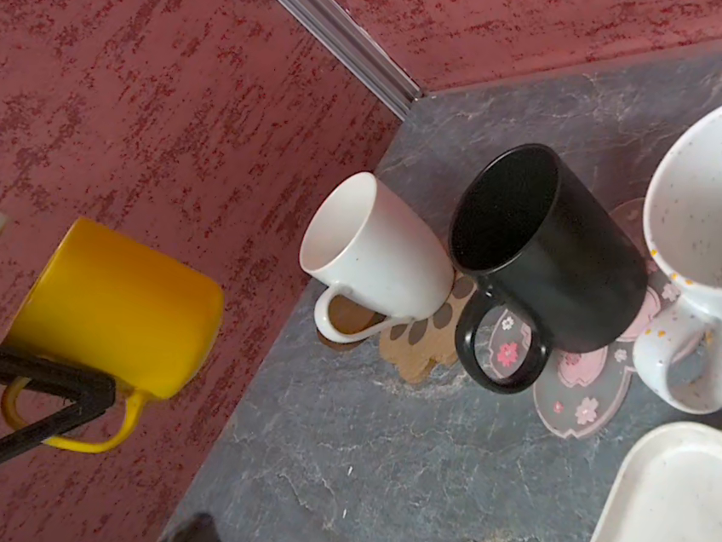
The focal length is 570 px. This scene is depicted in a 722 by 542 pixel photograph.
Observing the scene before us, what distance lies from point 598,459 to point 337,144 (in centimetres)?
54.3

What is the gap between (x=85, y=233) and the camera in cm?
37.1

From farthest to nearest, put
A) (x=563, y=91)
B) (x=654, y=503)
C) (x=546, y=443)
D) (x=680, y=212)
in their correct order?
1. (x=563, y=91)
2. (x=546, y=443)
3. (x=654, y=503)
4. (x=680, y=212)

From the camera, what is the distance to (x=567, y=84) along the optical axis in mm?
485

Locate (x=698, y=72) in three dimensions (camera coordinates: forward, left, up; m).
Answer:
(0.367, -0.245, 0.136)

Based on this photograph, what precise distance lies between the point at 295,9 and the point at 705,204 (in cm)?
57.9

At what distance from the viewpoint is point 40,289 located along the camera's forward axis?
35.7 centimetres

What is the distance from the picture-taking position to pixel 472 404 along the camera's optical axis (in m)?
0.396

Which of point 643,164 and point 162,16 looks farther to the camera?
point 162,16

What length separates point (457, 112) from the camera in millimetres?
621

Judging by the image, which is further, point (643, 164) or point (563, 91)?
point (563, 91)

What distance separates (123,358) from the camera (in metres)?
0.372

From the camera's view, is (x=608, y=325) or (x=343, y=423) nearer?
(x=608, y=325)

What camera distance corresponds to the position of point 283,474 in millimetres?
537

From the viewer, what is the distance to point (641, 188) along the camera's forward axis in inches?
14.19

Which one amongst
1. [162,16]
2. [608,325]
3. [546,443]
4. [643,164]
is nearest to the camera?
[608,325]

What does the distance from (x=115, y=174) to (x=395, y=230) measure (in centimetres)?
36.3

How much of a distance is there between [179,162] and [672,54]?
51.4 centimetres

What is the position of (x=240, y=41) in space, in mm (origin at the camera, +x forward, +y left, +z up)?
(688, 130, 248)

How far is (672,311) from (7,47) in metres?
0.623

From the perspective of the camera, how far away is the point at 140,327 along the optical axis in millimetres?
370

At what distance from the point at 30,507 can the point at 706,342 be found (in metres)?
0.656

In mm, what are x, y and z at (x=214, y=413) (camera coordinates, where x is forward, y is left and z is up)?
(730, 155, -149)
